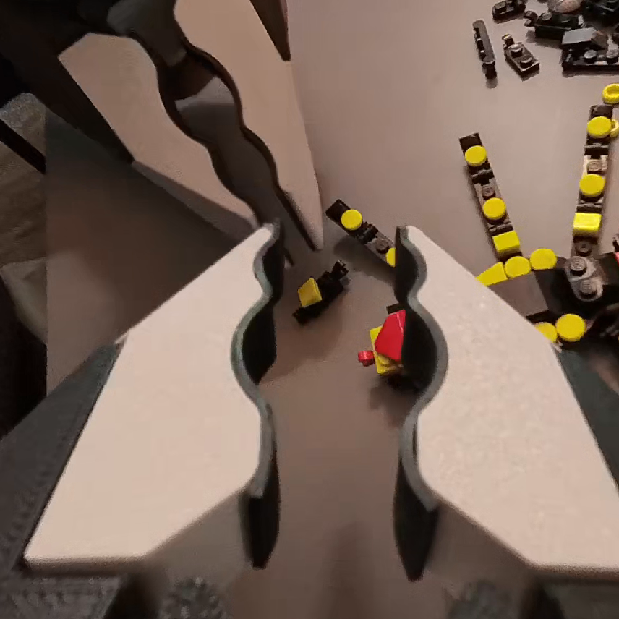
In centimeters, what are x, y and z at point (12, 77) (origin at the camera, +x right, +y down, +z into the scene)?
(-16.3, -13.0, 32.7)

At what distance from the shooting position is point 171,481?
7.4cm

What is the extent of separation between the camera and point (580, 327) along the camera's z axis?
0.165 m

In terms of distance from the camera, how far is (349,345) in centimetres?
21.5

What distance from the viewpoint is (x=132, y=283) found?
27.2cm

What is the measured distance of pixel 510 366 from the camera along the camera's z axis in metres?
0.089

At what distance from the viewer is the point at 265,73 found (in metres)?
0.193

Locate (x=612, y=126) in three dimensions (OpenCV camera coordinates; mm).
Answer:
(114, -69, 207)

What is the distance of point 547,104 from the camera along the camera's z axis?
0.226m

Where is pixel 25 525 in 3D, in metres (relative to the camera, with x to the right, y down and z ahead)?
(-0.032, 0.024, 0.070)

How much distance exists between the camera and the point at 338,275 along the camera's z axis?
0.222 m

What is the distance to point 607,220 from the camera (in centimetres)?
19.6
